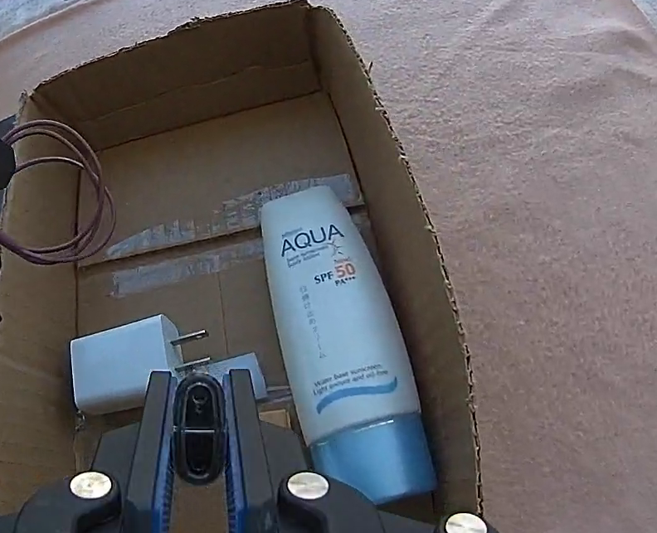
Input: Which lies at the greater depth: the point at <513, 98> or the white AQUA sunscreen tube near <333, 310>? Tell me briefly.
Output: The point at <513, 98>.
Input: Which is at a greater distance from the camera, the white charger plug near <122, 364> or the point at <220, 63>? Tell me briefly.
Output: The point at <220, 63> is farther.
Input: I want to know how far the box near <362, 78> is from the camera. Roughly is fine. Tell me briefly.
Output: Looks like 8 inches.
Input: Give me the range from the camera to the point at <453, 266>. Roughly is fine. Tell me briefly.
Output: 9 inches or so.
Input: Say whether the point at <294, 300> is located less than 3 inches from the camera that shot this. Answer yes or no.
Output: No
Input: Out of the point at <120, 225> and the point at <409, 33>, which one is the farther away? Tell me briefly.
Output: The point at <409, 33> is further.
